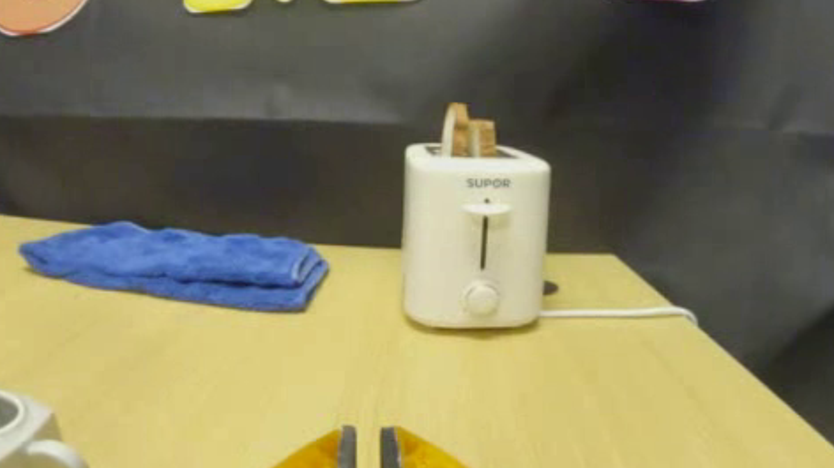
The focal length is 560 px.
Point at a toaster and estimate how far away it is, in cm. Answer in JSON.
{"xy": [470, 193], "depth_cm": 45.0}
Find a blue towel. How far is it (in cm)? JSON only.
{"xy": [251, 272], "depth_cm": 54.9}
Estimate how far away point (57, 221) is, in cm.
81.0
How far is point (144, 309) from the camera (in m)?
0.493
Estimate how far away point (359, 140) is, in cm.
69.4
